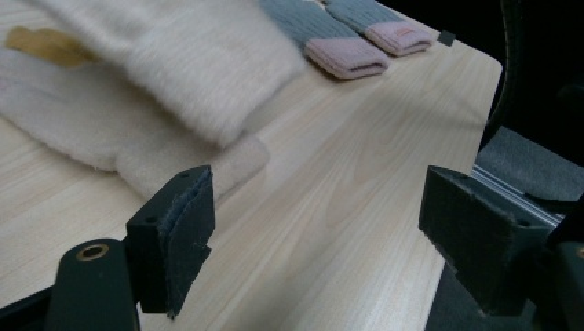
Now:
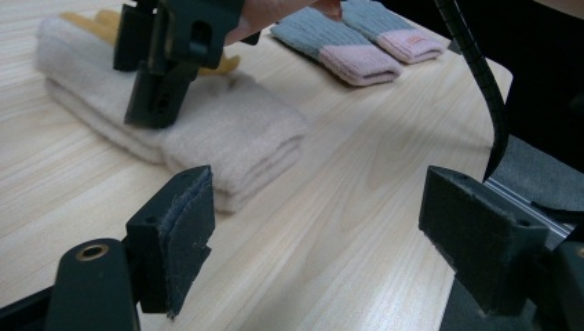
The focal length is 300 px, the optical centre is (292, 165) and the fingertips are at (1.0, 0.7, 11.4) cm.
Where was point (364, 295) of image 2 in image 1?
[349, 292]
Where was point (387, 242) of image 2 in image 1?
[374, 236]
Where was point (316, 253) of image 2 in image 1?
[300, 250]
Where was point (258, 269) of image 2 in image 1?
[240, 268]
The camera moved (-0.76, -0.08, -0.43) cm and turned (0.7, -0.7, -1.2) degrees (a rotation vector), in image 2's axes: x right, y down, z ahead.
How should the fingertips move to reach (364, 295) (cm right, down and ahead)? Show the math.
In image 1: (349, 292)
Lens distortion: small
Corrected for the turn = (349, 292) rotated by (-0.7, 0.7, 1.2) degrees = (350, 298)
Shift in x = 350 - 364 = -14 px
Pixels from centre = 350 - 292 = 58 px
Depth = (focal length · move right - pixels from centre · move ahead) / shift = (300 · (-0.76) - 58 · (-0.43)) / (-14) = (-228 - (-24.94)) / (-14) = -203.06 / (-14) = 14.5 cm
Right of the camera = (x - centre x) · depth / focal length = (364 - 292) · 14.5 / 300 = 3.5 cm
Down from the camera = (y - centre y) · depth / focal length = (295 - 165) · 14.5 / 300 = 6.3 cm
From the fingertips = (right, down, depth) - fingertips = (3.5, 6.3, 14.5) - (1.0, 0.7, 11.4) = (2.5, 5.6, 3.1) cm
Is that point where the fingertips would close? no
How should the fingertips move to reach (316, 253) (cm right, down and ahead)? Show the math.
In image 1: (300, 250)
Lens distortion: small
Corrected for the turn = (300, 250) rotated by (-0.7, 0.7, 1.2) degrees = (302, 254)
Shift in x = 302 - 316 = -14 px
Pixels from centre = 302 - 292 = 10 px
Depth = (focal length · move right - pixels from centre · move ahead) / shift = (300 · (-0.76) - 10 · (-0.43)) / (-14) = (-228 - (-4.3)) / (-14) = -223.7 / (-14) = 16.0 cm
Right of the camera = (x - centre x) · depth / focal length = (316 - 292) · 16.0 / 300 = 1.3 cm
Down from the camera = (y - centre y) · depth / focal length = (253 - 165) · 16.0 / 300 = 4.7 cm
From the fingertips = (right, down, depth) - fingertips = (1.3, 4.7, 16.0) - (1.0, 0.7, 11.4) = (0.3, 4.0, 4.6) cm
Is that point where the fingertips would close? no
